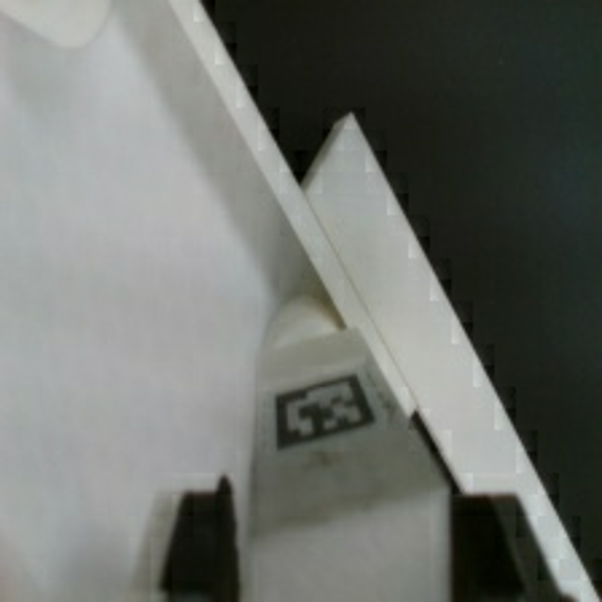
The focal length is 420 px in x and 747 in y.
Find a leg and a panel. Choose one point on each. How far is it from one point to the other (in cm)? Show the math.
Leg: at (323, 404), depth ≈ 9.2 cm
Panel: at (108, 270), depth ≈ 15.3 cm
Offset across the image ≈ 7.7 cm
Depth offset = 15.3 − 9.2 = 6.1 cm
Distance = √(offset across the image² + depth offset²) = √(7.7² + 6.1²) = 9.8 cm
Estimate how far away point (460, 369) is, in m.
0.142
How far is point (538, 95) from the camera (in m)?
0.165
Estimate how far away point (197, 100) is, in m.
0.150
